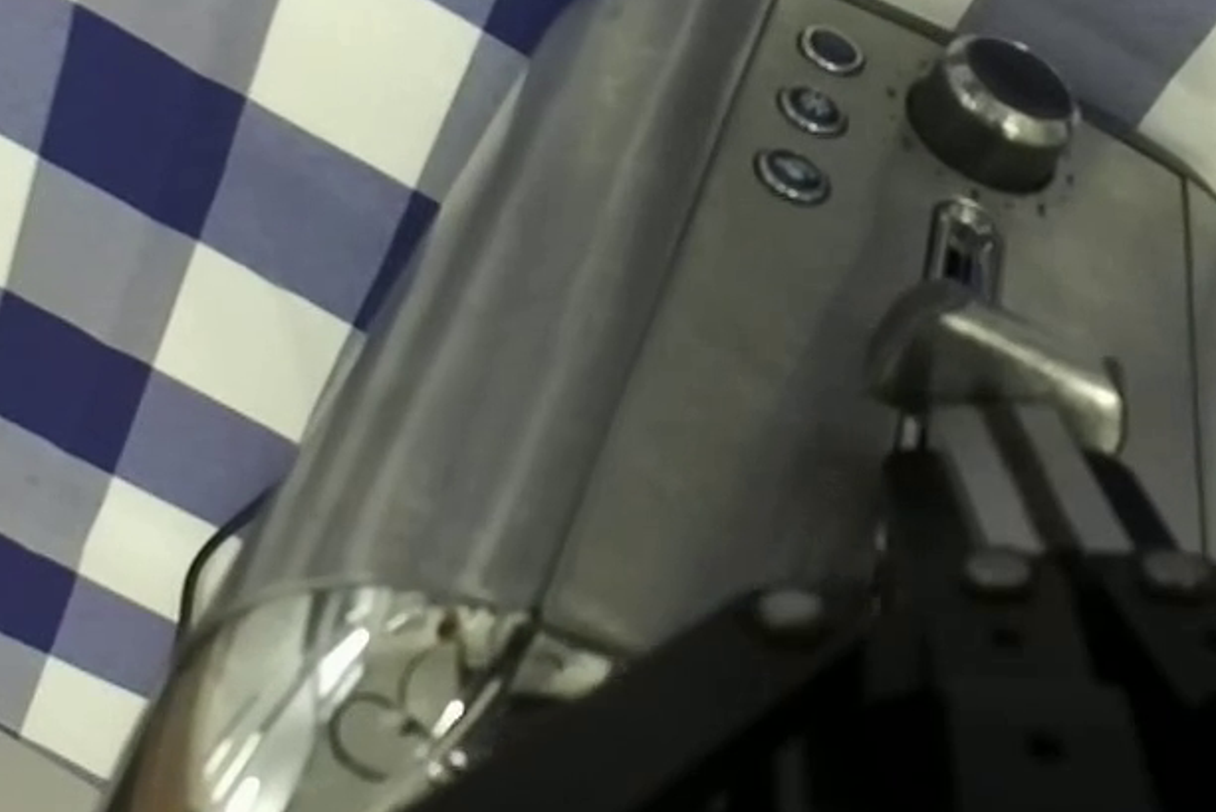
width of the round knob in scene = 0.025 meters
